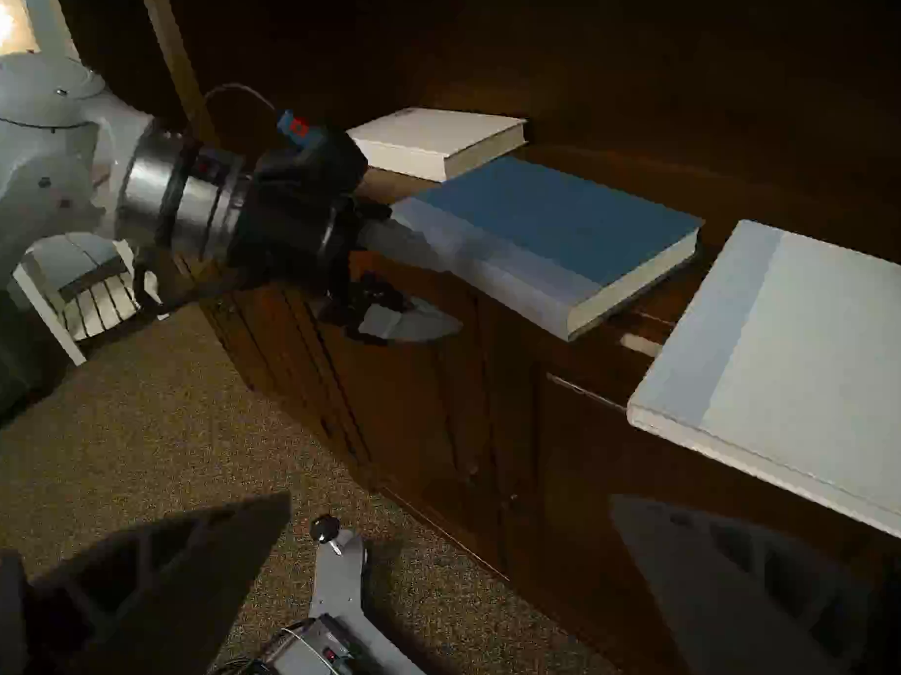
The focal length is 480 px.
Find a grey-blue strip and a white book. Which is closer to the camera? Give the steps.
Grey-blue strip: at (696, 354), depth ≈ 27.7 cm
White book: at (434, 144), depth ≈ 56.8 cm
Compare the depths: 27.7 < 56.8
Closer: grey-blue strip
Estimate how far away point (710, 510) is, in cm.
38.3
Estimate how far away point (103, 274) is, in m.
2.243
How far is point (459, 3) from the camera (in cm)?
57.1
